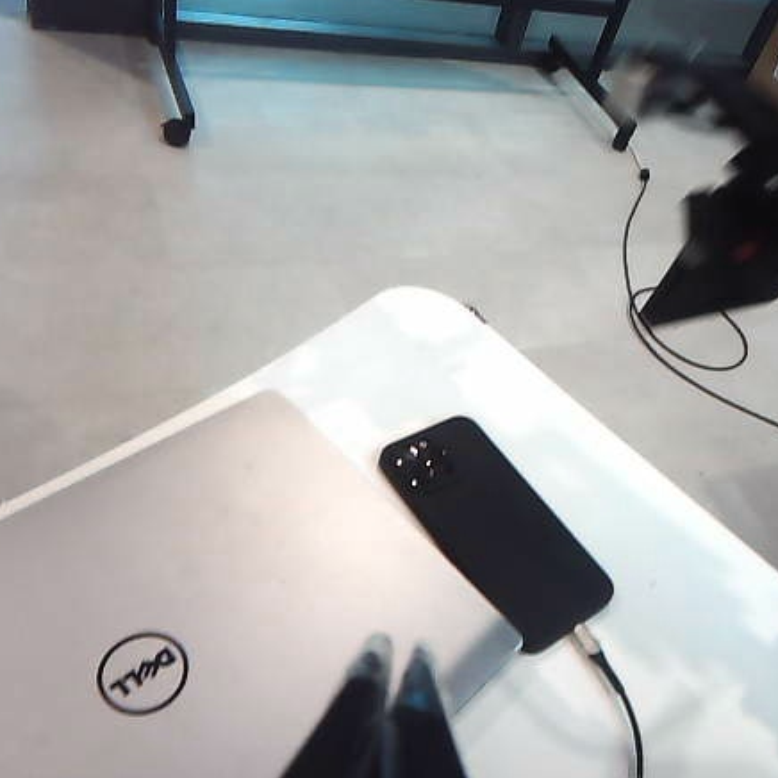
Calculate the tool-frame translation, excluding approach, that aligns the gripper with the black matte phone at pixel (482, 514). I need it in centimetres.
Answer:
right: 1.3cm, then down: 25.5cm
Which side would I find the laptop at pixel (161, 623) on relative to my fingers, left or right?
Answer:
left
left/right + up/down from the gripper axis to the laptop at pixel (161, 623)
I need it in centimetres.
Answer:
left: 14.7cm, then down: 23.2cm
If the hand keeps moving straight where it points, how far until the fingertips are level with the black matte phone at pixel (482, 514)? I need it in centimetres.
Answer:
33.3cm
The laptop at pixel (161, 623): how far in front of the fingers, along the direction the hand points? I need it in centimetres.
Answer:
22.4cm
